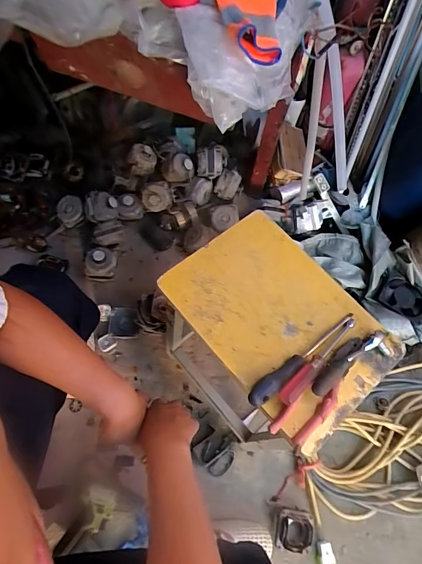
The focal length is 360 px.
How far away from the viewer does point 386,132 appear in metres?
1.054

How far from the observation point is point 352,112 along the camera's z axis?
1.075m

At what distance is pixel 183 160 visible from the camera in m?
1.032

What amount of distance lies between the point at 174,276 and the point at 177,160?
56.2 centimetres

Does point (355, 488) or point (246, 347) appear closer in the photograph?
point (246, 347)

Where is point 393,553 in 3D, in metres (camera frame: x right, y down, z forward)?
(0.412, 0.613, 0.824)

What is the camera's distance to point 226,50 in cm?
42.6

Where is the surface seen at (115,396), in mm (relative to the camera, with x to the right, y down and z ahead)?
(-124, 148, 473)

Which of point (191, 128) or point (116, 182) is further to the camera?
point (191, 128)

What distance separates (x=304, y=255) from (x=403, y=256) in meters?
0.558

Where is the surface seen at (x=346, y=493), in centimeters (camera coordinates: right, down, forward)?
(32.1, 49.7, 85.9)

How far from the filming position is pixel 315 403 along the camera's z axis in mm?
502

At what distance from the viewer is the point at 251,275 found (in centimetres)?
59.2

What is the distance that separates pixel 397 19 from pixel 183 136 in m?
0.635

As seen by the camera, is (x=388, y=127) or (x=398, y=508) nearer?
(x=398, y=508)

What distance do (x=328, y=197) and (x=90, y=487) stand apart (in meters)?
0.964

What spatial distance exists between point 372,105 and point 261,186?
375mm

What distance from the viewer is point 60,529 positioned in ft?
2.445

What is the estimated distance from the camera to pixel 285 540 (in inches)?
31.23

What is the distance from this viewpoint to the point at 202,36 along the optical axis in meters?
0.420

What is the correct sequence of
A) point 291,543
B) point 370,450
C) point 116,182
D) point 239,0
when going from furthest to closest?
point 116,182 → point 370,450 → point 291,543 → point 239,0

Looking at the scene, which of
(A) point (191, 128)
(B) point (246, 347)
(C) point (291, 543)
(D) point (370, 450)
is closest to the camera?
(B) point (246, 347)

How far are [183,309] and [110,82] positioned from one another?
0.377m
